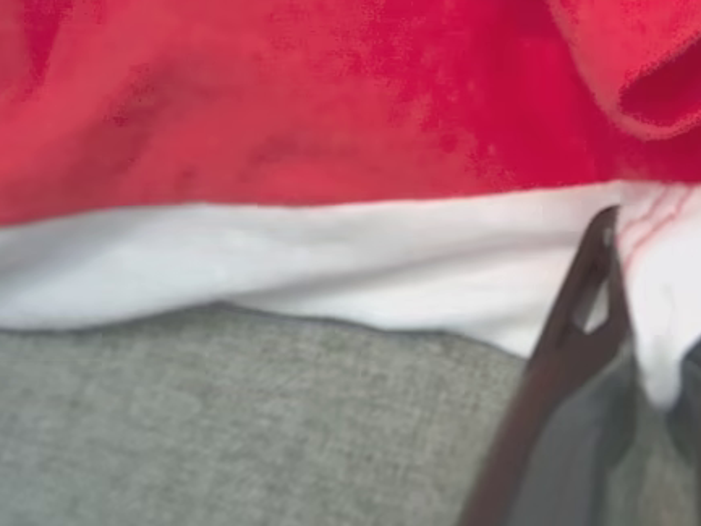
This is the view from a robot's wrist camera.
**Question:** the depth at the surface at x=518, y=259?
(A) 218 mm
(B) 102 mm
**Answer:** B

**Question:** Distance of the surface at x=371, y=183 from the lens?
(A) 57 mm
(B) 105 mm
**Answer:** B

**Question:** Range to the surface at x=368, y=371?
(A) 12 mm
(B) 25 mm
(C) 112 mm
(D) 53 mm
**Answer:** C

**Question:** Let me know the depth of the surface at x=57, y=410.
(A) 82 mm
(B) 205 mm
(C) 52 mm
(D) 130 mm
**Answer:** D

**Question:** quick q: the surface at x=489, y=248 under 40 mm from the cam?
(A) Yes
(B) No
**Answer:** B

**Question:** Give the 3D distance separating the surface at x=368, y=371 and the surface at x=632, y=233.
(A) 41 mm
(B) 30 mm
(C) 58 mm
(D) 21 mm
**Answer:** A

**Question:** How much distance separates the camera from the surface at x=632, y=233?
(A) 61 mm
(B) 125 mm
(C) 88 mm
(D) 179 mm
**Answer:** C

